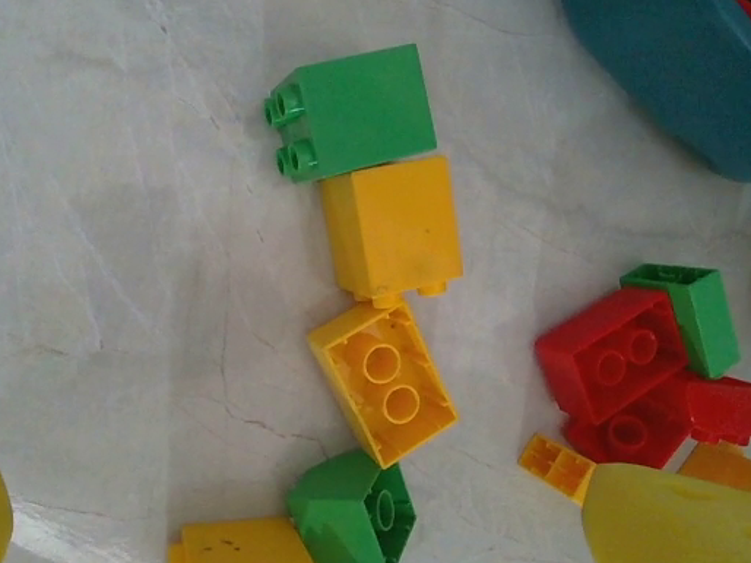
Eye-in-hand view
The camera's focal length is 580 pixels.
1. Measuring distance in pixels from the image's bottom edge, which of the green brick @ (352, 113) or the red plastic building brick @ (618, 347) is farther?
the green brick
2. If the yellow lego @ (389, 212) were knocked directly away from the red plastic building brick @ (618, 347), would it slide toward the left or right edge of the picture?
left
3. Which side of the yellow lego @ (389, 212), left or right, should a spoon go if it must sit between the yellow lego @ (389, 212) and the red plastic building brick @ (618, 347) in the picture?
right
